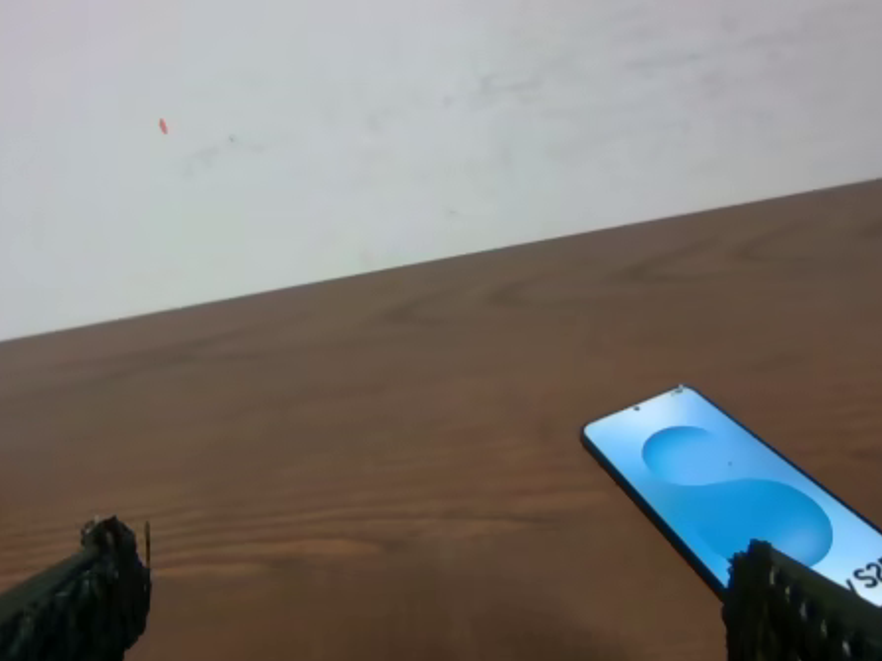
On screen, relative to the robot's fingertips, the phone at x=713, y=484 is higher.
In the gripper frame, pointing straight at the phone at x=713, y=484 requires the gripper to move down.
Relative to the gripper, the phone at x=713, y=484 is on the right.
